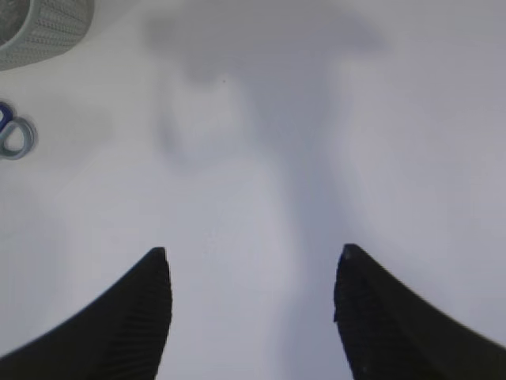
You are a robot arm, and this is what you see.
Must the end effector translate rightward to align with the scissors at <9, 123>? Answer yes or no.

no

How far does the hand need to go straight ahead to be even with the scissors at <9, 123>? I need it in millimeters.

210 mm or so.

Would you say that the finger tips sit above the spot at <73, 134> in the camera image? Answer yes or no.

No.

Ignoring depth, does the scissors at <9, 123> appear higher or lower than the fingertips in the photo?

In the photo, the scissors at <9, 123> appears higher than the fingertips.

